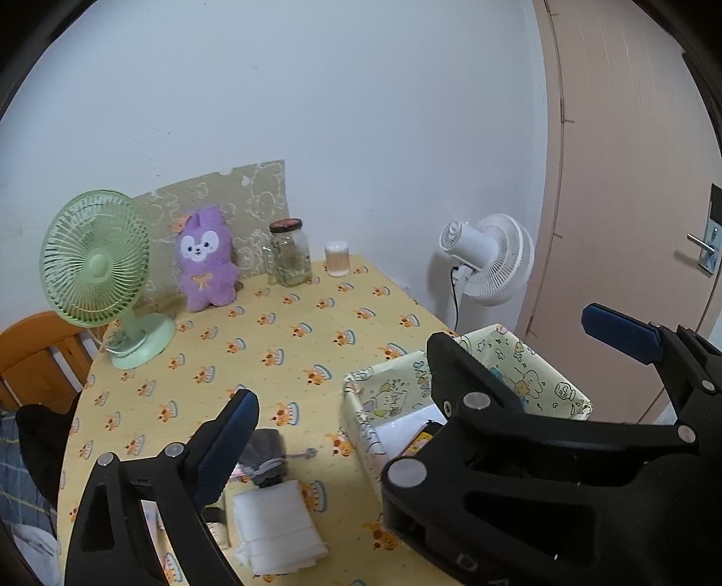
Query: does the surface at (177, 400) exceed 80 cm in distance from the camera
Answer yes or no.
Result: no
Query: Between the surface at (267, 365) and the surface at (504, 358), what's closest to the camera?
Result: surface at (504, 358)
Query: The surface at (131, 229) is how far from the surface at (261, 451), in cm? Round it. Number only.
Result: 38
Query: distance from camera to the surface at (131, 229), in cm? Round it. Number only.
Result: 30
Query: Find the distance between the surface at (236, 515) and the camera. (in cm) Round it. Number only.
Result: 19
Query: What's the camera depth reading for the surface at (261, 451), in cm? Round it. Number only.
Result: 23
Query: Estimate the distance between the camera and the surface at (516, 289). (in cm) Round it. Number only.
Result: 68
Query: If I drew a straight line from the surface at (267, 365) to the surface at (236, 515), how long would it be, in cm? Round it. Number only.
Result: 23
